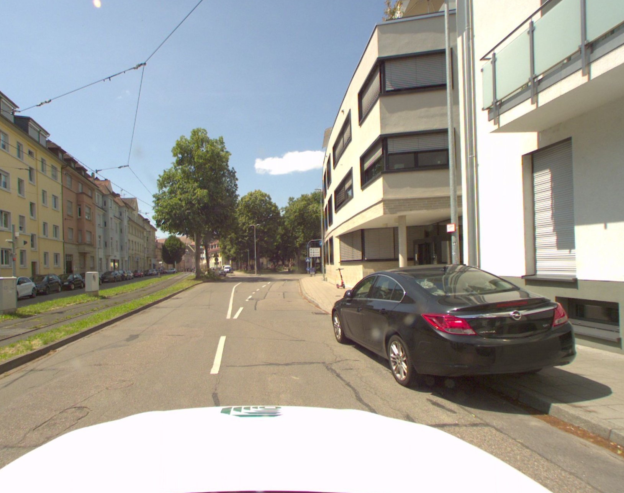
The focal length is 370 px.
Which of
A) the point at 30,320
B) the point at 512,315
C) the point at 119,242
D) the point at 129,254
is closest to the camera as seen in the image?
the point at 512,315

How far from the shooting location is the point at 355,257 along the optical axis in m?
22.7

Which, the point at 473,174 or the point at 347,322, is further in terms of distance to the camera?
the point at 473,174

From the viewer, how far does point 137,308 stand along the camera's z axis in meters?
13.3

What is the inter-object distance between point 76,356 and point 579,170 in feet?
30.1

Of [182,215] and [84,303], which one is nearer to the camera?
[84,303]

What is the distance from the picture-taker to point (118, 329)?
923 cm

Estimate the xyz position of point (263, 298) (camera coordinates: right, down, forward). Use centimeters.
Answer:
(-258, 264, 1876)

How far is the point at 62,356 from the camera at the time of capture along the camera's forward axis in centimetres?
612

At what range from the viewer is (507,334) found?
14.0ft

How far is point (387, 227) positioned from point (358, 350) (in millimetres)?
14981

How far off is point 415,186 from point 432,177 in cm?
68

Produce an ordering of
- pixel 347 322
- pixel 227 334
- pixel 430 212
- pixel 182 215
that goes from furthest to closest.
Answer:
pixel 182 215, pixel 430 212, pixel 227 334, pixel 347 322

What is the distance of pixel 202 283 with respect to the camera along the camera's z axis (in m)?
35.7

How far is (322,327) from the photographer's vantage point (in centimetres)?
935

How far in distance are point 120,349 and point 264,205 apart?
72.7 m

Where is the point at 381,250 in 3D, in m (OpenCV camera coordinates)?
(3.56, 0.27, 21.29)

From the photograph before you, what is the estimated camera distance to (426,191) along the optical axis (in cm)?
1537

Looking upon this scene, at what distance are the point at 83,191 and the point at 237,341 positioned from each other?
1893 inches

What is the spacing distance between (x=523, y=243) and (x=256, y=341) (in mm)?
5629

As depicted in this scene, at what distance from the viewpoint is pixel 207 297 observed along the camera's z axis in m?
19.3

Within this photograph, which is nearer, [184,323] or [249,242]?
[184,323]

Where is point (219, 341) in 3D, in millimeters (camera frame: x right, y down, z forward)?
(-1929, 1932, 7313)
